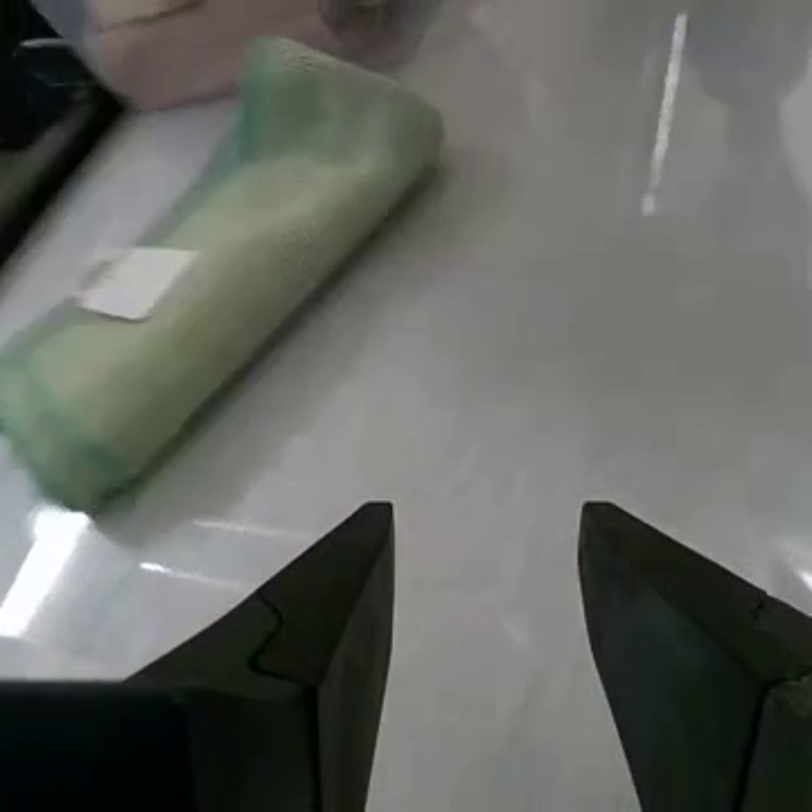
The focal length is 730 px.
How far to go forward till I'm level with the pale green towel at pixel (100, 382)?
14.3 cm

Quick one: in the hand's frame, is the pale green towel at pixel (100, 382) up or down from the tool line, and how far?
down 2.1 cm

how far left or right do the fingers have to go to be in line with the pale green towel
left 12.4 cm

